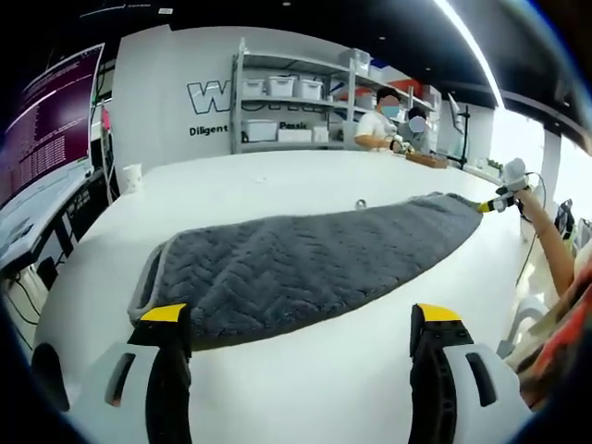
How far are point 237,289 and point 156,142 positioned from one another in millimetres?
2688

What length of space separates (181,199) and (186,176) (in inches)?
10.12

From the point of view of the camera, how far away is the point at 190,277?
16.8 centimetres

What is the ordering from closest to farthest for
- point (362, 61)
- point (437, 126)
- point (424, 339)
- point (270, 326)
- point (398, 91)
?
1. point (424, 339)
2. point (270, 326)
3. point (362, 61)
4. point (398, 91)
5. point (437, 126)

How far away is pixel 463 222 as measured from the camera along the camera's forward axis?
31.8 cm

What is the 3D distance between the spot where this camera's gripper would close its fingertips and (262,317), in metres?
0.042

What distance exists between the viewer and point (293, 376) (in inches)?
4.28

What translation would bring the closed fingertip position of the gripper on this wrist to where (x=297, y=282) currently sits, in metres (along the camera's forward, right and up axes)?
(0.055, 0.000, -0.006)

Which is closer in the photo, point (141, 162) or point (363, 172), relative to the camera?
point (363, 172)

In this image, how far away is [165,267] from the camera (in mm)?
176

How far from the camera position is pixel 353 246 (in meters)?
0.241

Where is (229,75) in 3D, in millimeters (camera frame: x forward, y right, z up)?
(1976, -946, 1979)

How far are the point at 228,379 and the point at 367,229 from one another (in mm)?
258

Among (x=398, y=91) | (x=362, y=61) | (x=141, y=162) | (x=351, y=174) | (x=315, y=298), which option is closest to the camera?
(x=315, y=298)

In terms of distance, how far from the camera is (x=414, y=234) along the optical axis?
10.68 inches

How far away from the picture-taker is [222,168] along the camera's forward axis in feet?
2.256

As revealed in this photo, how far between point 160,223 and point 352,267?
1.098ft

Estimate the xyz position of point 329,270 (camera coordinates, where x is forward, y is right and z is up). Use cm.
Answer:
(19.8, 3.1, -5.0)

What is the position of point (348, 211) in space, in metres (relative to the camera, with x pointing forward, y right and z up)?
(0.366, 0.092, 0.020)

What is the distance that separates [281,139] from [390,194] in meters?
2.142

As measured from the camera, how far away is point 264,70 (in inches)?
83.59

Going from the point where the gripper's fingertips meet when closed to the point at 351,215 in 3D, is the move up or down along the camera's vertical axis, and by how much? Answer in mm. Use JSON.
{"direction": "up", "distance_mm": 62}

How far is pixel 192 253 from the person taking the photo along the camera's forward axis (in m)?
0.204

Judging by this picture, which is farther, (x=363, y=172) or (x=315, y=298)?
(x=363, y=172)

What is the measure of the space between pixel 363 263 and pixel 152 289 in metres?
0.234

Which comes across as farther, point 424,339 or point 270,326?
point 270,326

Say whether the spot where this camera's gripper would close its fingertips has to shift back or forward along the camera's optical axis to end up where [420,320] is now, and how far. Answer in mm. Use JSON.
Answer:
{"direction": "back", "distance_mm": 41}
